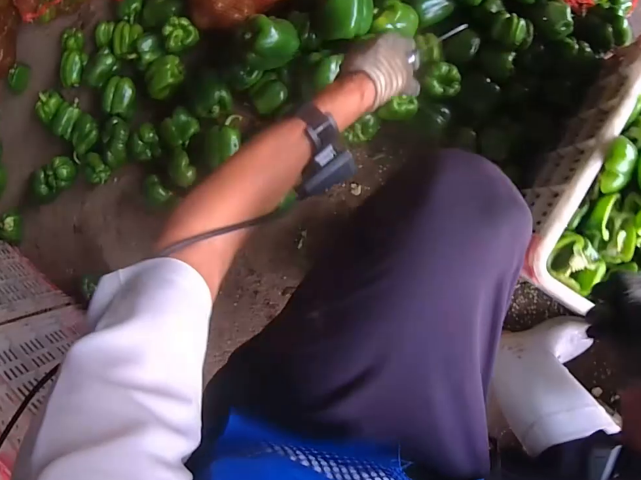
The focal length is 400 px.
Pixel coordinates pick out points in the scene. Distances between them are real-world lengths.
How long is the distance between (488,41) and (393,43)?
0.294 metres

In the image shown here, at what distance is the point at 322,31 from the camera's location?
589mm

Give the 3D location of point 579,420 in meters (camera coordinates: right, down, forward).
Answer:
(0.332, 0.266, 0.430)

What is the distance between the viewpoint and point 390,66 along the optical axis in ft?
1.346

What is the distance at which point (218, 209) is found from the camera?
31.9 centimetres

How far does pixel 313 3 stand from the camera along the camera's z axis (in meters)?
0.578

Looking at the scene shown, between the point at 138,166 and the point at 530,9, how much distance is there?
30.67 inches

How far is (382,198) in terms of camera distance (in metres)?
0.265

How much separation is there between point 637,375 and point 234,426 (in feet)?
1.192

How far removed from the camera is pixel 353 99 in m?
0.400

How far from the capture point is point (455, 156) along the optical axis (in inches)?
9.78

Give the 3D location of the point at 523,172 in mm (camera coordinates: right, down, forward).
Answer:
(354, -117, 637)

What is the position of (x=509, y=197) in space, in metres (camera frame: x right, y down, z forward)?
(0.120, -0.026, 0.236)

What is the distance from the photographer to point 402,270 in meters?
0.256

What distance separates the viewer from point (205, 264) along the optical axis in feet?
1.002
